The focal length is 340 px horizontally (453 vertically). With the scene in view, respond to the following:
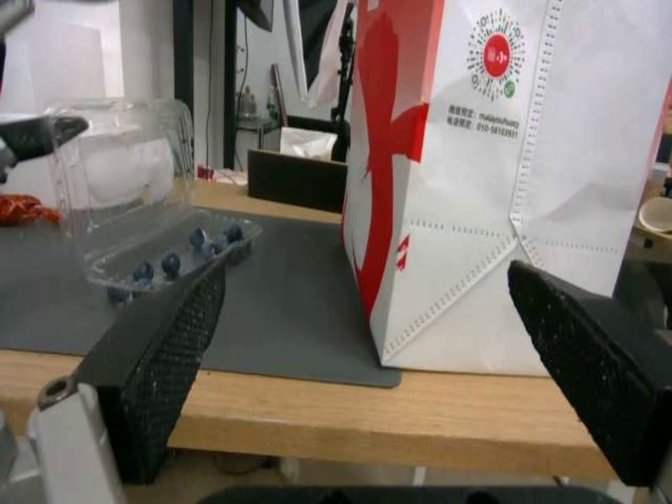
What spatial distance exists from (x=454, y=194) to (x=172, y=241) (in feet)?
1.219

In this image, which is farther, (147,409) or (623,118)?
(623,118)

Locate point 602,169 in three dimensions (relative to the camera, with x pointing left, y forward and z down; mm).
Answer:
(-194, 243, -46)

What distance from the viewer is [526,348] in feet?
0.886

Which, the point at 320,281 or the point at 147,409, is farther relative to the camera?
the point at 320,281

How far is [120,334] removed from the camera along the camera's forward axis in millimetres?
80

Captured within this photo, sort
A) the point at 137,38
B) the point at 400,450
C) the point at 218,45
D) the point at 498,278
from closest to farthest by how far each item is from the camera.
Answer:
1. the point at 400,450
2. the point at 498,278
3. the point at 137,38
4. the point at 218,45

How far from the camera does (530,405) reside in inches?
9.68

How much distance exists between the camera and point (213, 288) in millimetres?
110

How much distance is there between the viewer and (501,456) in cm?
21.1

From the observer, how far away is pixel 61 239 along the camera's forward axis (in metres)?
0.425

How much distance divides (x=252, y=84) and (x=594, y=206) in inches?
102.86

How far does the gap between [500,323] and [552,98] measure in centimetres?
12.8

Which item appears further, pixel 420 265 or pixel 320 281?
pixel 320 281

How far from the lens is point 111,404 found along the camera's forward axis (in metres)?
0.068

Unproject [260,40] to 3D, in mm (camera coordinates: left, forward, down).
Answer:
(560, 2485, -1184)

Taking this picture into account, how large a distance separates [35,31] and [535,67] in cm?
93.4

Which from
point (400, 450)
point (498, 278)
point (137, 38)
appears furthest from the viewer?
point (137, 38)

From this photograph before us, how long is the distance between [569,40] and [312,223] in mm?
453

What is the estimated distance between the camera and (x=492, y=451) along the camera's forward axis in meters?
0.211

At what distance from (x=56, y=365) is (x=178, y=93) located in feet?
2.675

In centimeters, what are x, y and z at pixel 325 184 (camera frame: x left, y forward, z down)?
(2.1, 70.6, -10.9)

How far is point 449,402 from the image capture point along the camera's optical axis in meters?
0.242
